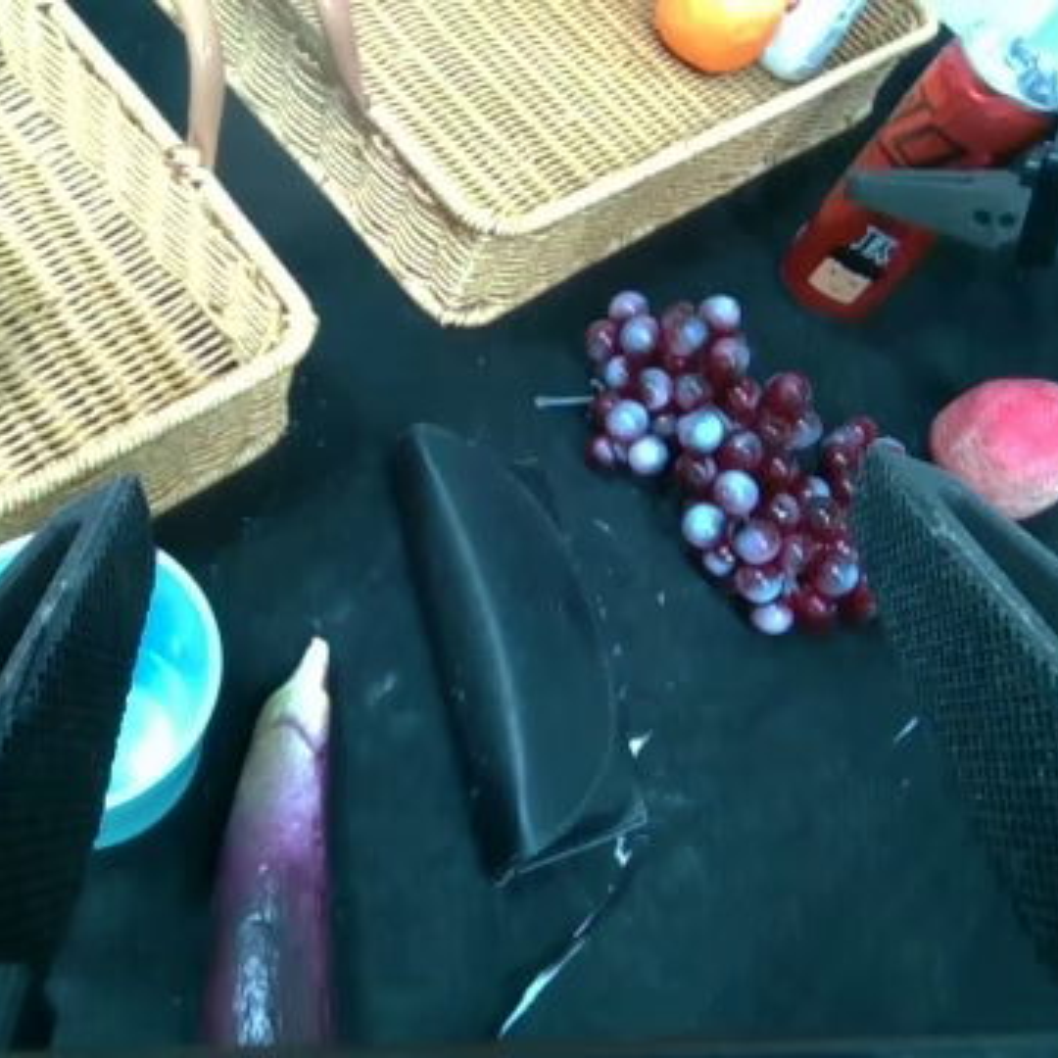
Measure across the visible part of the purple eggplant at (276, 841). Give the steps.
True size: about 3.2 cm
Endpoints: (224, 841), (324, 841)
Apparent size = 324 - 224 = 100 px
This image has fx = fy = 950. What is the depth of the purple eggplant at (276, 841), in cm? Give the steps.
Distance = focal length * true size / apparent size = 950 * 3.2 / 100 = 30.4 cm
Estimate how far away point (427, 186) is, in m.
0.417
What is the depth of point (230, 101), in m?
0.486
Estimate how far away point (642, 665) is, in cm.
40.2
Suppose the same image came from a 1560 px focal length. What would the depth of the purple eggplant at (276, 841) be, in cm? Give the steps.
Distance = focal length * true size / apparent size = 1560 * 3.2 / 100 = 49.9 cm
